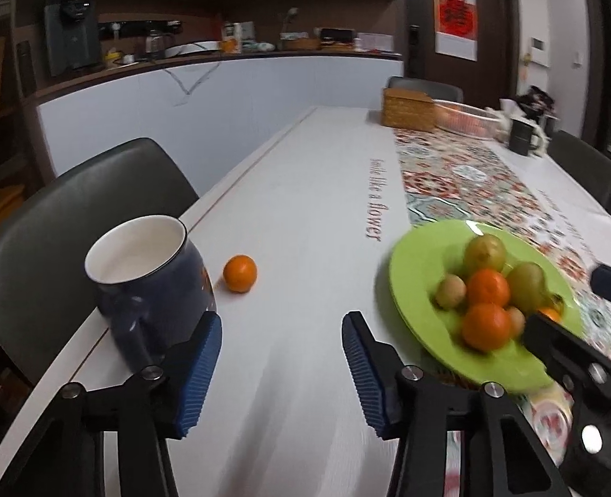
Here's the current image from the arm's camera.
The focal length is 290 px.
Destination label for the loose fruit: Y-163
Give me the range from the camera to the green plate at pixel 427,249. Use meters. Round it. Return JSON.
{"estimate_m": 0.28}

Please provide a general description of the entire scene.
A black gripper is positioned over a long white table, with a dark mug and a single orange fruit on the left and a green plate of assorted fruit on the right. A patterned runner lies along the right side of the table, with a woven box and a basket towards the far end. Dark chairs stand around the table, and a cluttered counter is visible in the background.

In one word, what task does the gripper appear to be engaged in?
Picking

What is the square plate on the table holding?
The plate is round rather than square, and it holds several pieces of fruit.

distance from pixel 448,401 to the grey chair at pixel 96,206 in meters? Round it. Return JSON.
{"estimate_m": 0.39}

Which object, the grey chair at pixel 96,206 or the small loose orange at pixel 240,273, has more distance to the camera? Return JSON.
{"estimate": "grey chair"}

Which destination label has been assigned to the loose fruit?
The destination label assigned to the loose fruit is Y-163.

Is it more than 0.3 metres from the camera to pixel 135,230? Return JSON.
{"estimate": false}

